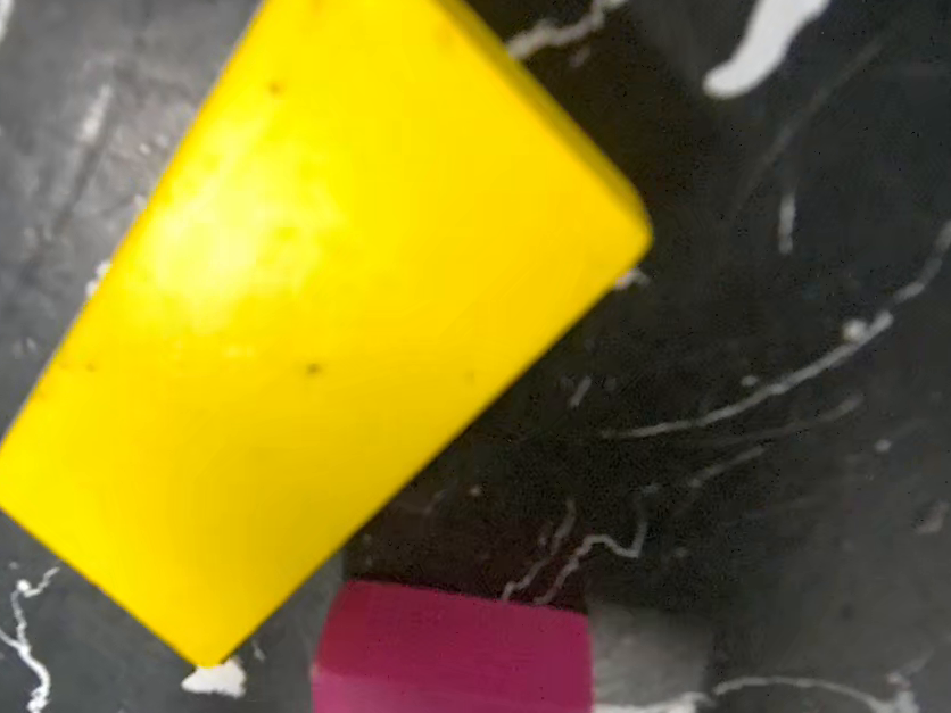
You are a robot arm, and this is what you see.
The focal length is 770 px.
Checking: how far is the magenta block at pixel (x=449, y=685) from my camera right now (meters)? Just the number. 0.077
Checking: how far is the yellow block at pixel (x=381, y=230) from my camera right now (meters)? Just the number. 0.056
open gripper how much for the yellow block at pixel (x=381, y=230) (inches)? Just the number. 1.1
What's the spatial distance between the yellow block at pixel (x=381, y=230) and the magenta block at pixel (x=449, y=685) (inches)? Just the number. 1.7
